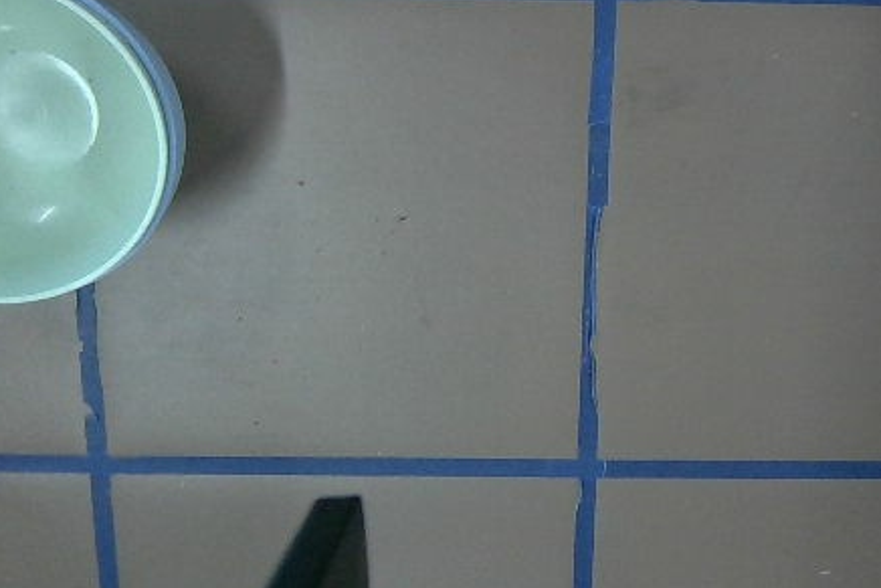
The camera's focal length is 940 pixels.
Seen from the wrist camera, the green bowl at (29, 146) is offset from the fingertips by 26.2 cm to the left.
Only counting the approach direction, the green bowl at (29, 146) is forward of the fingertip plane by 27.3 cm.
Seen from the hand camera, aiming at the green bowl at (29, 146) calls for a shift up.
